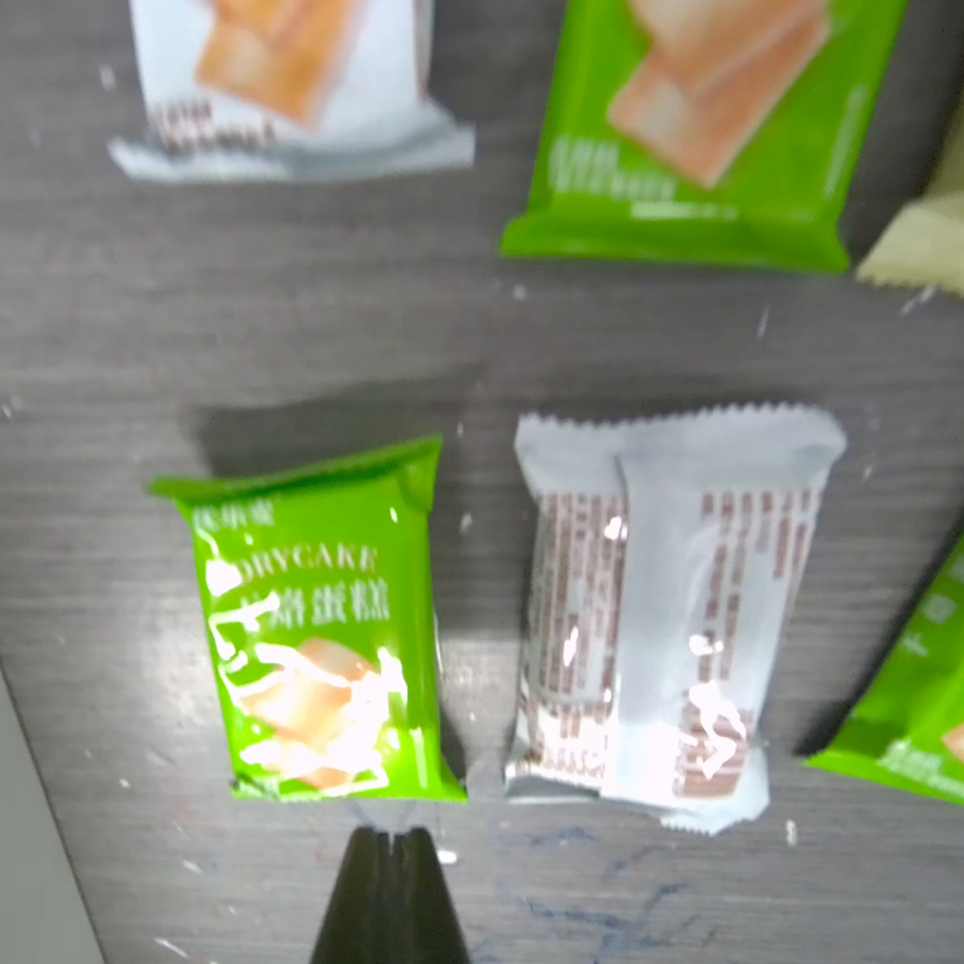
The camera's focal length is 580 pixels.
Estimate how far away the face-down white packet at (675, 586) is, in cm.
11.1
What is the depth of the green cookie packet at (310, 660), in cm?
11.4
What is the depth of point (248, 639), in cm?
11.0
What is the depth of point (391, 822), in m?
0.140
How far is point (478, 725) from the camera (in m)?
0.131
